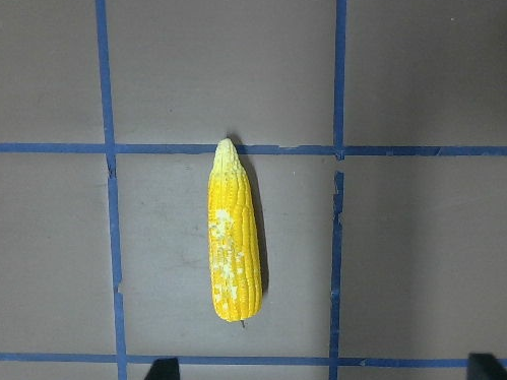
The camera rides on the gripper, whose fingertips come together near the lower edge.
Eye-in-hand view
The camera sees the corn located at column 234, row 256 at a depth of 464 millimeters.
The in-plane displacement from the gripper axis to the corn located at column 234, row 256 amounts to 63 millimeters to the left and 35 millimeters down.
